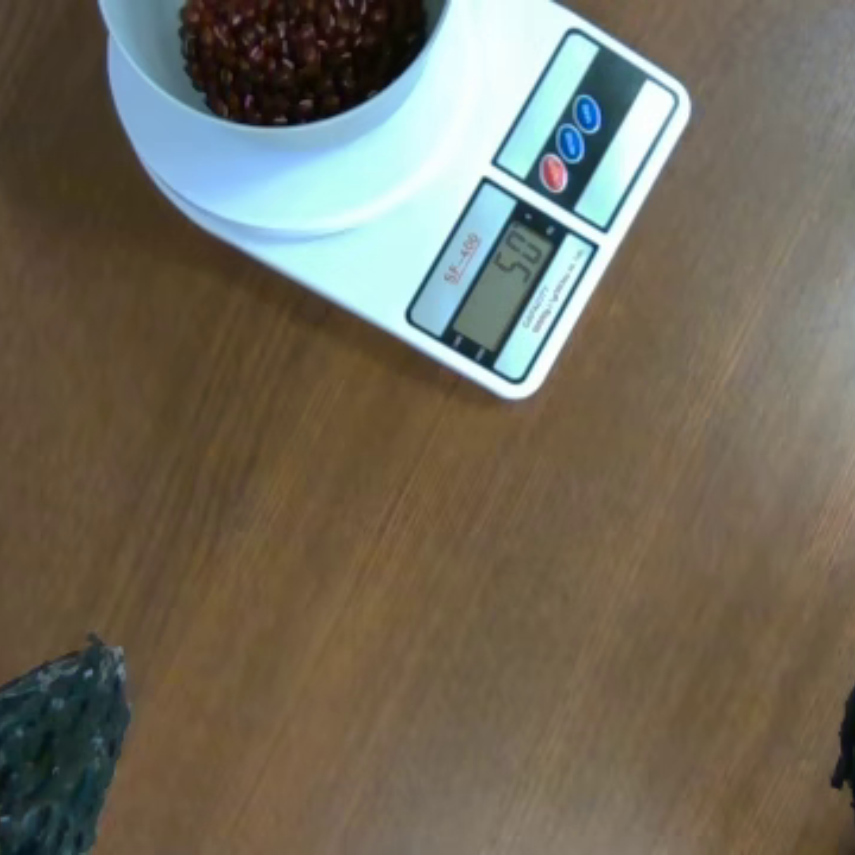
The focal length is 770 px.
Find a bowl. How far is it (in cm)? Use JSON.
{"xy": [155, 58], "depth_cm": 27.0}
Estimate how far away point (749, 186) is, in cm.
34.1
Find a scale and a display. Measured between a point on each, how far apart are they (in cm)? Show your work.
Scale: pixel (445, 222), depth: about 31.4 cm
Display: pixel (526, 250), depth: about 31.8 cm
Offset in the image plane: about 3.5 cm
Depth offset = 31.8 - 31.4 = 0.4 cm
Total distance = sqrt(offset in the image plane^2 + depth offset^2) = sqrt(3.5^2 + 0.4^2) = 3.5 cm
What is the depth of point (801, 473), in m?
0.33
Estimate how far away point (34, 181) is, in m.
0.34
